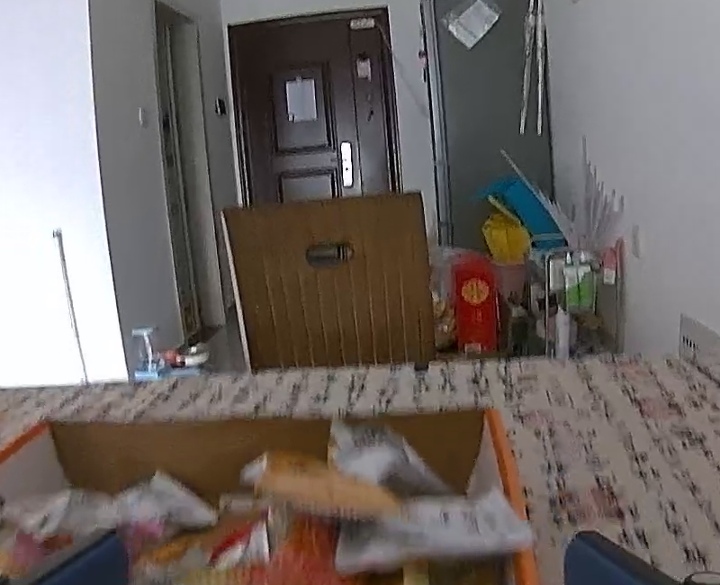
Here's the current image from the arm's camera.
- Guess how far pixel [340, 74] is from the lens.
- 15.3 ft
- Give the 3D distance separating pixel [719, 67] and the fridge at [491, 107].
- 6.0 ft
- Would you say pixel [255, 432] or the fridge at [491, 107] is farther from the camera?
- the fridge at [491, 107]
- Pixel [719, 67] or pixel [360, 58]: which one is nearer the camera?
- pixel [719, 67]
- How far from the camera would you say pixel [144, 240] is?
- 10.5 ft
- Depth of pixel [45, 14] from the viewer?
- 8.4 ft
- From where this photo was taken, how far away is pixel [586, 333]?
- 6.8 ft
